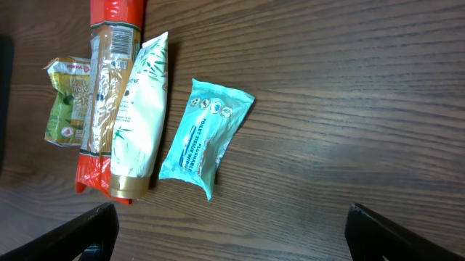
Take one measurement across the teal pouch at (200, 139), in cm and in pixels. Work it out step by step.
Real size ≈ 11.9 cm
Edges: (183, 179), (224, 87)
Size in pixels = √((224 - 183)² + (179 - 87)²) = 101 px
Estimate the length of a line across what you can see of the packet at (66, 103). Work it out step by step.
Real size ≈ 12.9 cm
Edges: (66, 56), (66, 145)
Size in pixels = 145 - 56 = 89 px
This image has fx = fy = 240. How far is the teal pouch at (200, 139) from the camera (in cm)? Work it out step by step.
Depth = focal length · real size / size in pixels = 240 · 11.9 / 101 = 28.3 cm
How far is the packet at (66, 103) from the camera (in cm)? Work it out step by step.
Depth = focal length · real size / size in pixels = 240 · 12.9 / 89 = 34.8 cm
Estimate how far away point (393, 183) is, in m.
0.21
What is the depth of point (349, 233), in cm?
9.2
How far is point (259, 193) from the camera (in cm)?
26.1
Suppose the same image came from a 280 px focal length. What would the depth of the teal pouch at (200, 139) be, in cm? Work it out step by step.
Depth = focal length · real size / size in pixels = 280 · 11.9 / 101 = 33.0 cm
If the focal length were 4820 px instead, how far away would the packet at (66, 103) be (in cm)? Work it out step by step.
Depth = focal length · real size / size in pixels = 4820 · 12.9 / 89 = 698.6 cm
